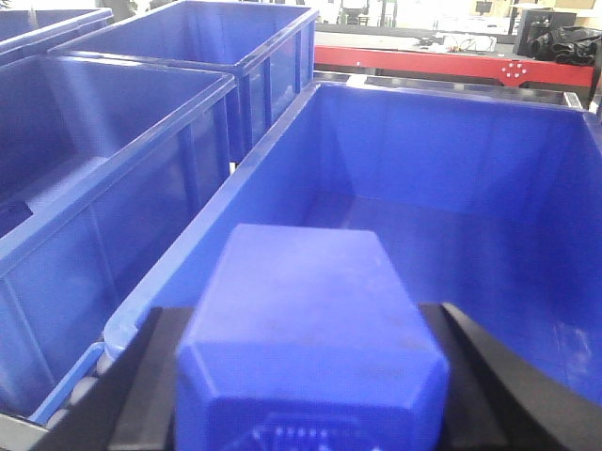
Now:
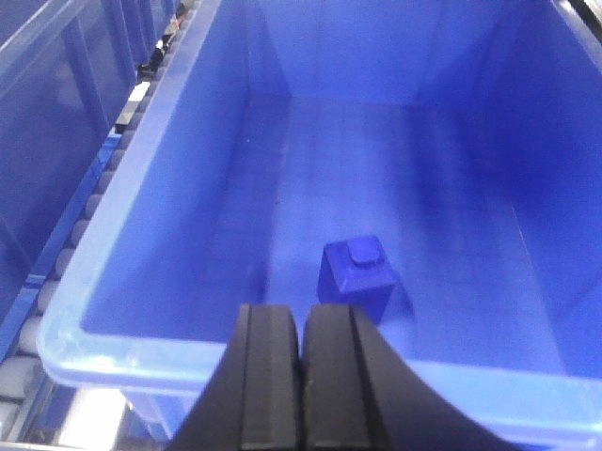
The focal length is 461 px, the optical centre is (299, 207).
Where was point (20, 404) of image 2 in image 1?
hidden
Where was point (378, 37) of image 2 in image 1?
[433, 151]
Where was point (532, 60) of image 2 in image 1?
[573, 178]
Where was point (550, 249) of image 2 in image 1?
[580, 355]
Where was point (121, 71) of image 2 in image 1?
[220, 169]
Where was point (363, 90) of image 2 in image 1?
[420, 196]
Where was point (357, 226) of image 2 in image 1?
hidden
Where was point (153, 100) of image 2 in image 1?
[226, 182]
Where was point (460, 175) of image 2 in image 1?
[503, 278]
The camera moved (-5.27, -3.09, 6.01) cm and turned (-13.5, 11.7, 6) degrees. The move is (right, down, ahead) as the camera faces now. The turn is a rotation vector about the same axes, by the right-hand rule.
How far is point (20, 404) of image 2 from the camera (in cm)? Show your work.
Same point in image 1: hidden, so can't triangulate
Depth ≈ 32.2 cm
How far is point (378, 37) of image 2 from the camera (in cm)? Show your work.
Same point in image 1: (433, 151)
Lens distortion: small
Corrected for the turn = (433, 151) rotated by (13.5, -11.7, -6) degrees = (328, 30)
Parallax in x = 328 - 378 = -50 px
Pixels from centre = 328 - 299 = 29 px
Depth = (focal length × move right - pixels from centre × move ahead) / parallax = (461 × (-5.27) - 29 × 6.01) / (-50) = (-2429.47 - 174.29) / (-50) = -2603.76 / (-50) = 52.1 cm
